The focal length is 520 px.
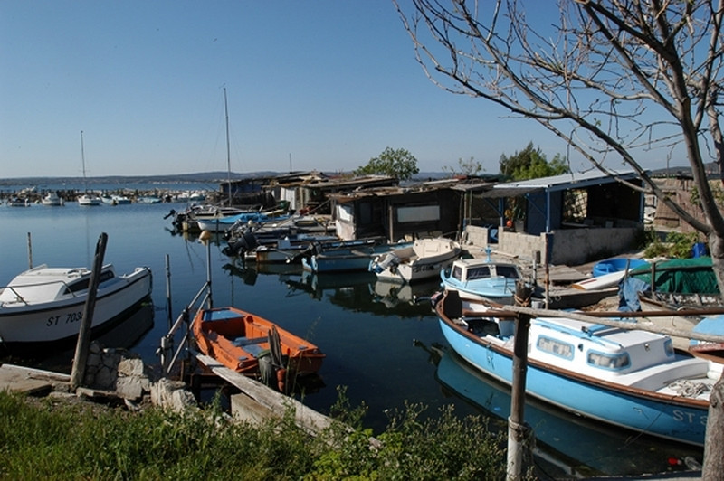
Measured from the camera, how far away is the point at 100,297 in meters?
18.1

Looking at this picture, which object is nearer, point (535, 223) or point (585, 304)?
point (585, 304)

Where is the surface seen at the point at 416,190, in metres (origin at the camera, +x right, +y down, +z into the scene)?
(3.29, -3.02, 31.56)

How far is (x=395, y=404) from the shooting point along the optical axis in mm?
11914

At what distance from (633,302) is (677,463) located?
6459mm

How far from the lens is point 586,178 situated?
2195 centimetres

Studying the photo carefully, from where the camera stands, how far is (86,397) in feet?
34.0

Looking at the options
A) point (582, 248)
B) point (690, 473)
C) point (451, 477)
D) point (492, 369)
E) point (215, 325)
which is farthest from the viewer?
point (582, 248)

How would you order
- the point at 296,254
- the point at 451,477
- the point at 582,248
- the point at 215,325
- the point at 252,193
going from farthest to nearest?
1. the point at 252,193
2. the point at 296,254
3. the point at 582,248
4. the point at 215,325
5. the point at 451,477

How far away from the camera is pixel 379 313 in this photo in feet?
68.1

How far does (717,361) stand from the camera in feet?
33.3

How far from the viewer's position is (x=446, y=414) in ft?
21.3

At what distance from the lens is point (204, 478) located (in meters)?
5.24

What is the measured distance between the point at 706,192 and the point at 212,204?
56337mm

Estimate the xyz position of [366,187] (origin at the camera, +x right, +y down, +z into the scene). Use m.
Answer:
(0.36, -3.78, 37.50)

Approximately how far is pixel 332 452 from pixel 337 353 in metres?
9.91

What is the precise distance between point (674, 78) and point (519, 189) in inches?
840

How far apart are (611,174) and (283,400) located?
6502 millimetres

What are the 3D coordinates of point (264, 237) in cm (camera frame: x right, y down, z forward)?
(-637, -21, 3438)

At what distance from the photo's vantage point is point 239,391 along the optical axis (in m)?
11.9

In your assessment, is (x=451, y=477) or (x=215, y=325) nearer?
(x=451, y=477)

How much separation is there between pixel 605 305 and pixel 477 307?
434 centimetres

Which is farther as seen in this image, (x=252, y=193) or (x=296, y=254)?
(x=252, y=193)
